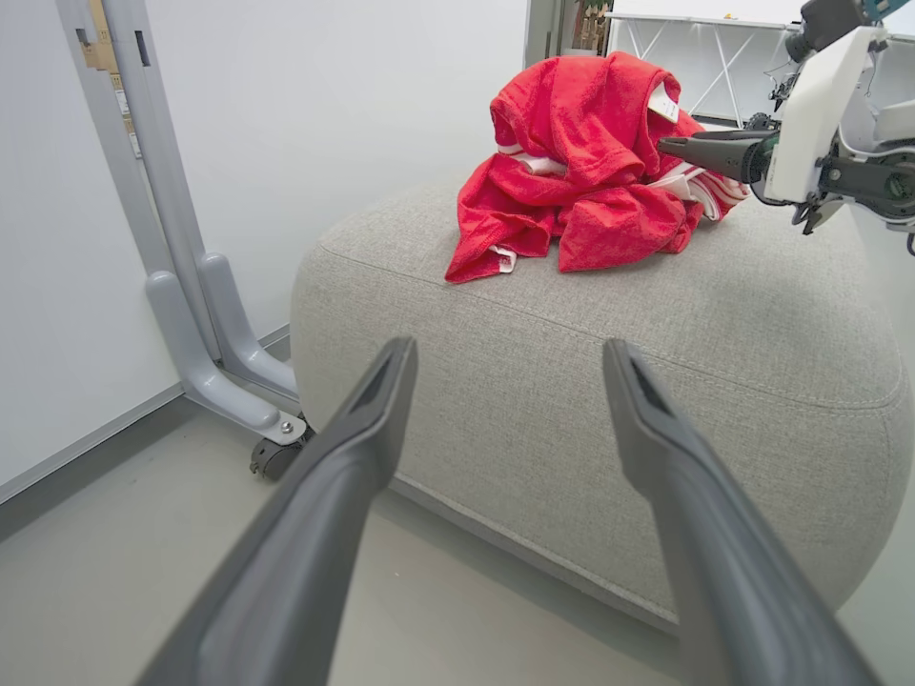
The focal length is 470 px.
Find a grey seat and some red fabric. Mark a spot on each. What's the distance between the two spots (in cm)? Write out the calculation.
Grey seat: at (748, 312), depth ≈ 33.2 cm
Red fabric: at (570, 108), depth ≈ 36.1 cm
Offset across the image ≈ 20.2 cm
Depth offset = 36.1 - 33.2 = 2.9 cm
Distance = √(offset across the image² + depth offset²) = √(20.2² + 2.9²) = 20.4 cm
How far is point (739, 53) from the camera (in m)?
3.032
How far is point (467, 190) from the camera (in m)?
0.387
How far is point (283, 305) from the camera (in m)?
0.752
